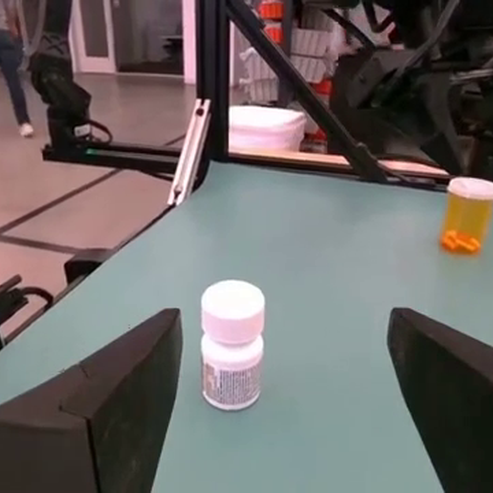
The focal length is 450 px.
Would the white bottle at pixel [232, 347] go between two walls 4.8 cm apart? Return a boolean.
true
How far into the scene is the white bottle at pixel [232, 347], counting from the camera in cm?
23.4
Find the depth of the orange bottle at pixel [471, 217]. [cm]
41.5
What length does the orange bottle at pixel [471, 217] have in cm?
7.3
